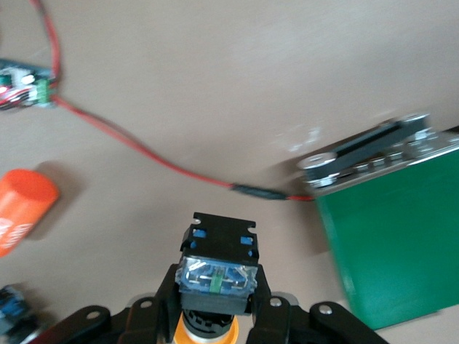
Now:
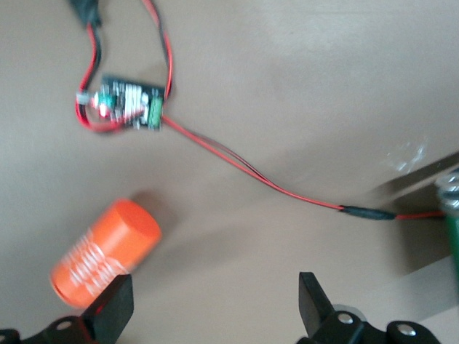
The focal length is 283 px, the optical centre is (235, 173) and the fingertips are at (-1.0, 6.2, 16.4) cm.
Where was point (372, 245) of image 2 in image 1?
[270, 225]
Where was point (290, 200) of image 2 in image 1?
[182, 176]
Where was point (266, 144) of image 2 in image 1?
[155, 123]
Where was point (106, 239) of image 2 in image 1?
out of view
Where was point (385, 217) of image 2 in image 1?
[277, 197]
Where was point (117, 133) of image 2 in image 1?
[11, 109]
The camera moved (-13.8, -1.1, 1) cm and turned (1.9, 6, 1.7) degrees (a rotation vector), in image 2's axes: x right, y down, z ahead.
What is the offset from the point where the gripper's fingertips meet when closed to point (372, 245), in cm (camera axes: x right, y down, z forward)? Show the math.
Same point in image 1: (270, 225)
Lens distortion: small
With the camera's turn undone = (270, 225) rotated by (-1.9, -6, -1.7) degrees = (242, 234)
Shift in x = 242 - 372 = -130 px
Pixels from centre = 242 - 235 = 7 px
Depth = (focal length * move right - pixels from centre * move ahead) / shift = (283 * (-13.8) - 7 * 1) / (-130) = (-3905.4 - 7) / (-130) = -3912.4 / (-130) = 30.1 cm
Right of the camera ~ 14.8 cm
Down from the camera ~ 7.8 cm
From the fingertips = (right, down, depth) - fingertips = (14.8, 7.8, 30.1) - (-1.0, 6.2, 16.4) = (15.8, 1.6, 13.7) cm
Between the fingers? no
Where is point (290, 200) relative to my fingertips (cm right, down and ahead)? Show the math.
Same point in image 1: (182, 176)
Lens distortion: small
With the camera's turn undone = (182, 176) rotated by (-1.9, -6, -1.7) degrees = (151, 188)
Shift in x = 151 - 290 = -139 px
Pixels from centre = 151 - 235 = -84 px
Depth = (focal length * move right - pixels from centre * move ahead) / shift = (283 * (-13.8) - (-84) * 1) / (-139) = (-3905.4 - (-84)) / (-139) = -3821.4 / (-139) = 27.5 cm
Right of the camera = (x - centre x) * depth / focal length = (290 - 235) * 27.5 / 283 = 5.3 cm
Down from the camera = (y - centre y) * depth / focal length = (200 - 173) * 27.5 / 283 = 2.6 cm
From the fingertips = (right, down, depth) - fingertips = (5.3, 2.6, 27.5) - (-1.0, 6.2, 16.4) = (6.3, -3.6, 11.1) cm
Between the fingers? no
